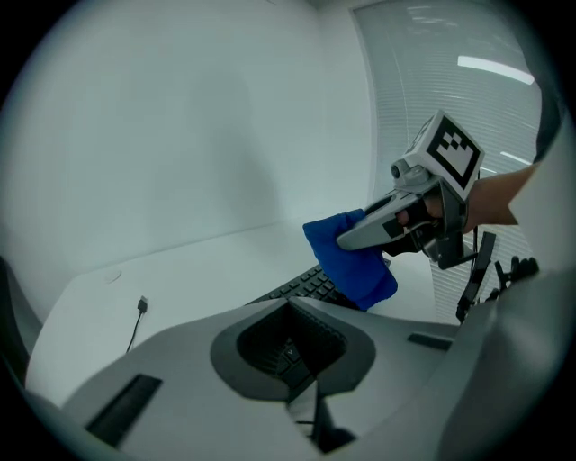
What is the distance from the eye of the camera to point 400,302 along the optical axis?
192mm

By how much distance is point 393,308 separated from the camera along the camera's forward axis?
183mm

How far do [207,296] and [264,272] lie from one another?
12.3 cm

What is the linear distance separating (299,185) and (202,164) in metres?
0.445

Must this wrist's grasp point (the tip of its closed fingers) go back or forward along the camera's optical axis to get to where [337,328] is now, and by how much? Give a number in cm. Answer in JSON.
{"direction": "back", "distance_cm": 5.3}

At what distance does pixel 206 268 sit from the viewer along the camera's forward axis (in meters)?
0.279

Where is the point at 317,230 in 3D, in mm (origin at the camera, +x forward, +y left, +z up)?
(163, -35, 0)

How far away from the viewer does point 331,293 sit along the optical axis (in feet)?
0.679

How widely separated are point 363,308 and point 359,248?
0.087 m

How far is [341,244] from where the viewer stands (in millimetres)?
156

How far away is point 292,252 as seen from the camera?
0.370 metres

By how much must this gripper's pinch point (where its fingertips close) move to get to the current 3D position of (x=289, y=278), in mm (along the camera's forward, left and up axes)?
(158, 6, -45)

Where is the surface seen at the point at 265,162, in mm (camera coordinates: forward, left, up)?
(505, 90, 272)

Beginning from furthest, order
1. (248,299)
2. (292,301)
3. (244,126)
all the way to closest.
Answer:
1. (244,126)
2. (248,299)
3. (292,301)

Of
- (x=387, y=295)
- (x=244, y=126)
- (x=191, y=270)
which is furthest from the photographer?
(x=244, y=126)

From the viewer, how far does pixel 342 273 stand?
158 millimetres

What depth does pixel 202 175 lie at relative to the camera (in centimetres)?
36.8

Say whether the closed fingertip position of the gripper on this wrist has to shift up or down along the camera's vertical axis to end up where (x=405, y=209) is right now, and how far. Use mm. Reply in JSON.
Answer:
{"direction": "up", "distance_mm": 74}

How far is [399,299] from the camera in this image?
199 mm

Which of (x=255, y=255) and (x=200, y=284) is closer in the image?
(x=200, y=284)

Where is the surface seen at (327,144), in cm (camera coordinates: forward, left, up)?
(73.0, -23.5, 52.5)

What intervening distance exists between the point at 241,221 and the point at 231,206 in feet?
0.224

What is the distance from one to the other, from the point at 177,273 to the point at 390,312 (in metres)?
0.432

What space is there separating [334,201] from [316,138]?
388mm

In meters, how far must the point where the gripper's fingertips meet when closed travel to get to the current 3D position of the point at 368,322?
0.064
